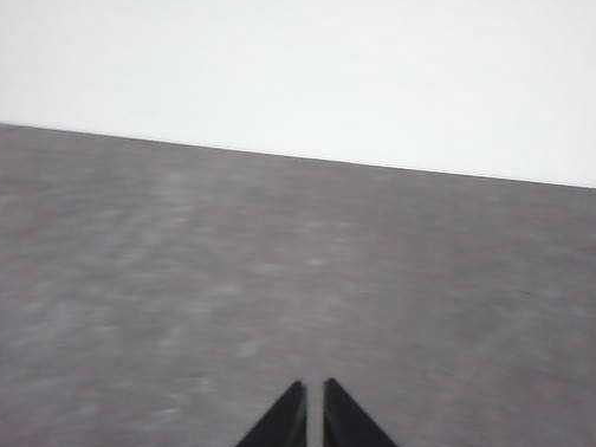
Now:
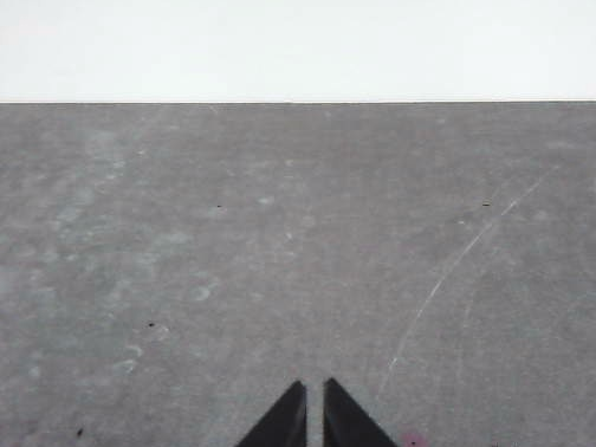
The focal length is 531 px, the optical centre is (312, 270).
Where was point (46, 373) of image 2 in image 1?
[98, 412]
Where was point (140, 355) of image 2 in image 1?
[183, 405]
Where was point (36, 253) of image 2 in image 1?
[101, 290]
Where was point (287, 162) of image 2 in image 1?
[339, 224]
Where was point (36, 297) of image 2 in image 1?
[97, 334]
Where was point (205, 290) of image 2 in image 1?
[249, 346]
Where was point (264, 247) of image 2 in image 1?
[307, 310]
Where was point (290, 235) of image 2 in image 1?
[333, 301]
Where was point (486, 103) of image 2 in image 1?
[539, 183]
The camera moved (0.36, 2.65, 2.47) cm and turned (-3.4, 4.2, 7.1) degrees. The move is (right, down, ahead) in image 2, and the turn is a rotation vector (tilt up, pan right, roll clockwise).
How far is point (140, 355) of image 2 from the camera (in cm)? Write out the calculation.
Same point in image 1: (183, 405)
Lens distortion: small
With the camera's turn undone = (183, 405) rotated by (3.4, -4.2, -7.1) degrees = (159, 392)
Disparity in y = 392 − 355 = 37 px
Pixels from centre = 392 − 270 = 122 px
Depth = (focal length × move down − pixels from centre × move ahead) / disparity = (531 × 2.65 − 122 × 2.47) / 37 = (1407.15 − 301.34) / 37 = 1105.81 / 37 = 29.9 cm
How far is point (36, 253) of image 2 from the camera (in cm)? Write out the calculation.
Same point in image 1: (101, 290)
Lens distortion: small
With the camera's turn undone = (101, 290) rotated by (3.4, -4.2, -7.1) degrees = (57, 288)
Disparity in y = 288 − 253 = 35 px
Pixels from centre = 288 − 270 = 18 px
Depth = (focal length × move down − pixels from centre × move ahead) / disparity = (531 × 2.65 − 18 × 2.47) / 35 = (1407.15 − 44.46) / 35 = 1362.69 / 35 = 38.9 cm
